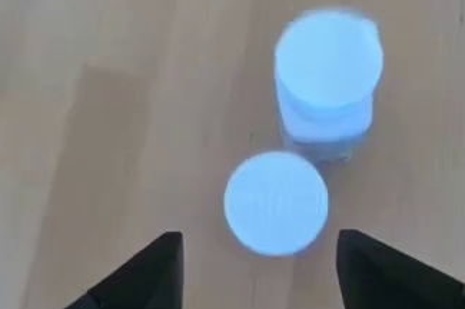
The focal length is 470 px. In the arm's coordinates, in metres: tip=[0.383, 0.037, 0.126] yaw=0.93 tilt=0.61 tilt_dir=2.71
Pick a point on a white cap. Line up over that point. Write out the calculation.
White cap: at (276, 198)
Spot straight below the gripper: (280, 272)
Gap right in the image: about 0.001 m
Gap up in the image: about 0.023 m
Image right, in the arm's axes = (cos(yaw), sin(yaw)) = (cos(0.93), sin(0.93)) = (0.598, 0.802)
Image up, in the arm's axes = (-sin(yaw), cos(yaw)) = (-0.802, 0.598)
Move = gap right * image right + gap up * image up = 0.001 * (0.598, 0.802) + 0.023 * (-0.802, 0.598) = (-0.018, 0.015) m
New position = tip + move = (0.383, 0.037) + (-0.018, 0.015) = (0.365, 0.052) m
Distance to move = sqrt((-0.018)^2 + 0.015^2) = 0.023 m
Lined up before moving (within 0.02 m)? 0.023 >= 0.02, so no
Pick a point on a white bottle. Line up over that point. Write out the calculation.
White bottle: at (328, 47)
Spot straight below the gripper: (280, 272)
Gap right in the image: about 0.021 m
Gap up in the image: about 0.077 m
Image right, in the arm's axes = (cos(yaw), sin(yaw)) = (cos(0.93), sin(0.93)) = (0.598, 0.802)
Image up, in the arm's axes = (-sin(yaw), cos(yaw)) = (-0.802, 0.598)
Move = gap right * image right + gap up * image up = 0.021 * (0.598, 0.802) + 0.077 * (-0.802, 0.598) = (-0.049, 0.063) m
New position = tip + move = (0.383, 0.037) + (-0.049, 0.063) = (0.334, 0.100) m
Distance to move = sqrt((-0.049)^2 + 0.063^2) = 0.080 m
Lined up before moving (within 0.02 m)? 0.080 >= 0.02, so no
